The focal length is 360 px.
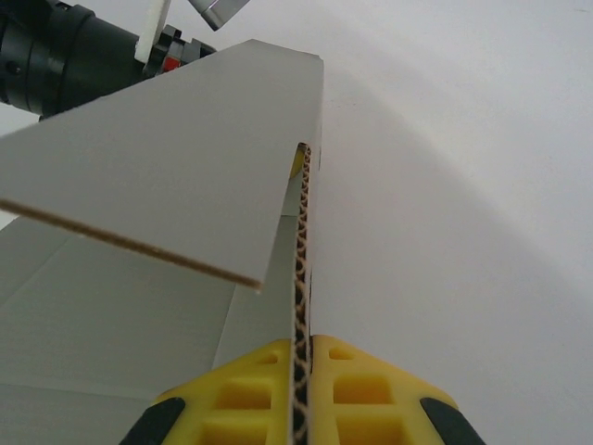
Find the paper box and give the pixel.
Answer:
[168,167]

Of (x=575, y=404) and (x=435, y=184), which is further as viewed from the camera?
(x=435, y=184)

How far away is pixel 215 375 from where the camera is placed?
72 mm

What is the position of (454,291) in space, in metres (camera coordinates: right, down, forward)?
(0.096, 0.043, 0.222)

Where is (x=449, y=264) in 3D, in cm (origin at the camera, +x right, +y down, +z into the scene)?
(9.7, 2.7, 23.1)

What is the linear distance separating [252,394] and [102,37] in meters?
0.20

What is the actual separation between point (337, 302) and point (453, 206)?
10.6 cm

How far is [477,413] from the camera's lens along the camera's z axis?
7.55 inches

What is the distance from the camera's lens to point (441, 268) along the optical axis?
230 mm

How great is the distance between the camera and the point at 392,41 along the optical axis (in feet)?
1.09

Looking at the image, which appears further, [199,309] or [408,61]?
[408,61]

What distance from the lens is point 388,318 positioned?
0.22 m

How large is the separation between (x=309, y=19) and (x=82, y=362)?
13.55 inches

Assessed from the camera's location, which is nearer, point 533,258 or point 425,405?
point 425,405

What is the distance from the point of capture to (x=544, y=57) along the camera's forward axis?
0.31 meters

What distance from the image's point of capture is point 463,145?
272 millimetres

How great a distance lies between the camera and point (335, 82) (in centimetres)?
31.3

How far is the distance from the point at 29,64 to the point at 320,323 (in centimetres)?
21.2
